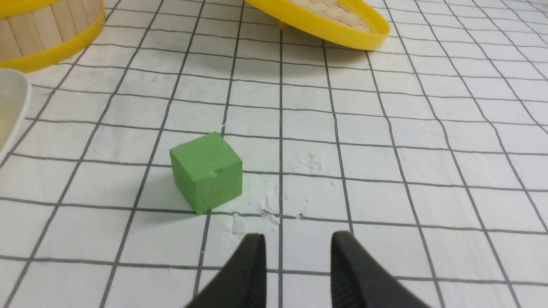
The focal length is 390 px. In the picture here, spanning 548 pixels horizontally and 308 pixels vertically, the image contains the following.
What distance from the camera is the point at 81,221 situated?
244 mm

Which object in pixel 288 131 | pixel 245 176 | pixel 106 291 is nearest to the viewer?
pixel 106 291

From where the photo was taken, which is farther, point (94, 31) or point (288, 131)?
point (94, 31)

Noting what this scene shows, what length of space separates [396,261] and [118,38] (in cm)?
34.6

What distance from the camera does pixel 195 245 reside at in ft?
0.781

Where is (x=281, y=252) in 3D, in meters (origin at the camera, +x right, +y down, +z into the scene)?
(-0.001, 0.057, 0.240)

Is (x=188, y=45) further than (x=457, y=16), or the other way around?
(x=457, y=16)

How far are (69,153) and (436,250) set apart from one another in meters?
0.264

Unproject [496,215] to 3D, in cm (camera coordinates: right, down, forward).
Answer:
(15.3, 3.9, 27.8)

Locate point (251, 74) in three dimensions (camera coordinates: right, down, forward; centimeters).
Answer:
(-3.0, -8.5, 38.0)

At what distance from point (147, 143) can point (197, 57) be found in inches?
5.26

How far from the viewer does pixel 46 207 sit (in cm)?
24.9

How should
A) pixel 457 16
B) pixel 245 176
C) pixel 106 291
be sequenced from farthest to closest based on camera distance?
1. pixel 457 16
2. pixel 245 176
3. pixel 106 291

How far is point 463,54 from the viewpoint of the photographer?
1.471 ft

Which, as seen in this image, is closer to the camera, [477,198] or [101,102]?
[477,198]

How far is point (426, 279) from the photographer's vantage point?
23.7 centimetres

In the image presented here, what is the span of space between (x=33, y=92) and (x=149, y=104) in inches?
3.86

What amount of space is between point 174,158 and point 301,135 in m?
0.115

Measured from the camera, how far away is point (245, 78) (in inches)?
14.74

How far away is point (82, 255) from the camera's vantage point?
0.745 feet

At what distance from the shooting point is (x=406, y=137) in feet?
1.088

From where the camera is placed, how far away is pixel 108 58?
37.6 centimetres

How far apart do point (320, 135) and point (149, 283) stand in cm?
17.5
